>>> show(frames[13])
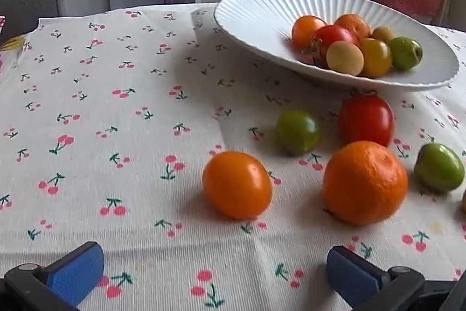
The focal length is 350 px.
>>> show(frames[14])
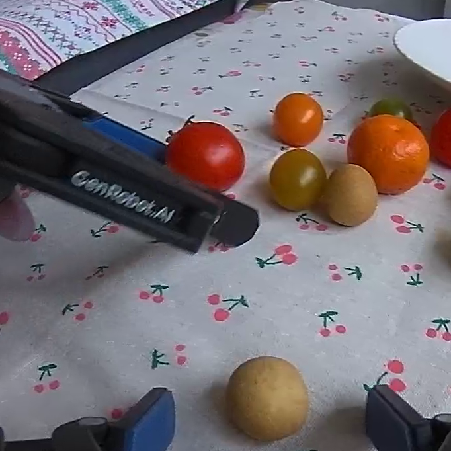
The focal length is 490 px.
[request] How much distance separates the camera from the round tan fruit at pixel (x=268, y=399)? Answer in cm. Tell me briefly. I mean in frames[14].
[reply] Maybe 14.5 cm.
